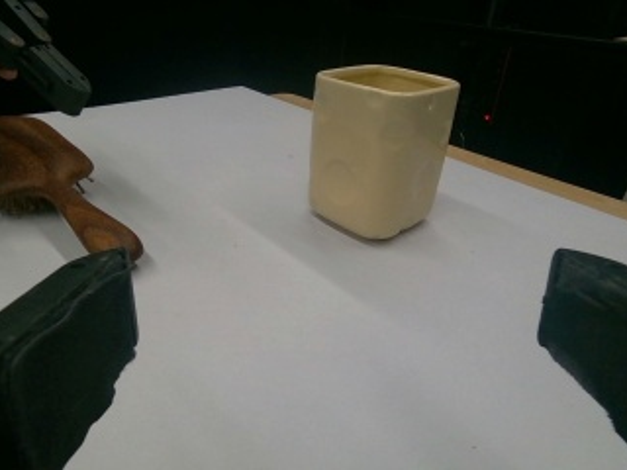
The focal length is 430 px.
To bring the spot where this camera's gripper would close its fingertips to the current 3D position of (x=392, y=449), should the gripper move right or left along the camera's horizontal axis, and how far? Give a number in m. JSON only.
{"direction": "right", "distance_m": 0.028}

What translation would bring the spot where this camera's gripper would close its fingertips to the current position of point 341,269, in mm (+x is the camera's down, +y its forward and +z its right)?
(17, 177, 13)

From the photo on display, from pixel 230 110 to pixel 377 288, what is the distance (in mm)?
414

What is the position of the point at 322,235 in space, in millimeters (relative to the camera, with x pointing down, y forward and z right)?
(1, 326, 6)

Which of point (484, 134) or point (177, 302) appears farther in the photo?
point (484, 134)

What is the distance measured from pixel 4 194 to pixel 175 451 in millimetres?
234

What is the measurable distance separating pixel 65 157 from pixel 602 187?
1.727 meters

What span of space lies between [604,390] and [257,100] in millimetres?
625

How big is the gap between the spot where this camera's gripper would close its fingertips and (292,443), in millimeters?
107

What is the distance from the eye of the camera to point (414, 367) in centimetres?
22.0

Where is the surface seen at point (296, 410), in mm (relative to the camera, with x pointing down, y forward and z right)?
(80, 193, -8)

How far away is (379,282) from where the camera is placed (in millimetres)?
279

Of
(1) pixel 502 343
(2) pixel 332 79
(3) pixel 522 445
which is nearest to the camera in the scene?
(3) pixel 522 445

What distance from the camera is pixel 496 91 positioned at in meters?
1.918

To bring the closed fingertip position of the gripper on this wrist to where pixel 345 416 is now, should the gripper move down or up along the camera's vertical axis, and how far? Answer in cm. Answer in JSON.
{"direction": "down", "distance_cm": 7.5}

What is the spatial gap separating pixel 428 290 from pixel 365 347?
0.227 feet

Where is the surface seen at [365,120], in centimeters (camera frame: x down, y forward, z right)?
(-7.3, 27.2, 3.3)

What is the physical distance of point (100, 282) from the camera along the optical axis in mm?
72

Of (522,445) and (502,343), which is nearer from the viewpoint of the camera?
(522,445)

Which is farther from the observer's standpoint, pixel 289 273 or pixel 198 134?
pixel 198 134

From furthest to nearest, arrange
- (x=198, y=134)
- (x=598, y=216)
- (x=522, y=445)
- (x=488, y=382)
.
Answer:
(x=198, y=134), (x=598, y=216), (x=488, y=382), (x=522, y=445)

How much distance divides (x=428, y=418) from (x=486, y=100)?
2.039 metres

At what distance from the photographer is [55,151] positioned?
1.077ft

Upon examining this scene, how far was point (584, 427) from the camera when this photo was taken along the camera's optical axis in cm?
19.6

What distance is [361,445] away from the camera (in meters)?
0.181

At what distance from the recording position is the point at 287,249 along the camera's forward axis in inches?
12.01

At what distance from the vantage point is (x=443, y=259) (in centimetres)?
30.8
